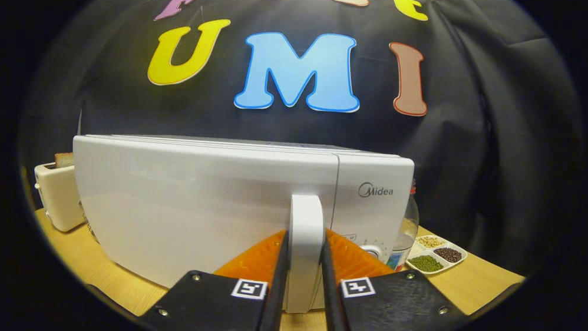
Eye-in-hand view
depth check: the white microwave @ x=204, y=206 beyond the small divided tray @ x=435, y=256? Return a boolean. False
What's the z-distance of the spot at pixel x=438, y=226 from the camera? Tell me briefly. About 0.506 metres from the camera.
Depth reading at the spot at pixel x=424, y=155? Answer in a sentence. It's roughly 0.496 metres from the lens.
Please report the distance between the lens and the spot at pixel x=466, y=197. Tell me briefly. Maybe 0.466 metres.
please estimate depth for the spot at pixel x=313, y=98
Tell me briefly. Looks like 0.470 metres.
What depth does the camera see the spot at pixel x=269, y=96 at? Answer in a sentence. I'd estimate 0.471 metres.
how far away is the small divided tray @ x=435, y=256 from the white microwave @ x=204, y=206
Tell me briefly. Looks like 0.407 metres.
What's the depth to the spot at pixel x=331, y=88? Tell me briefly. Maybe 0.466 metres.
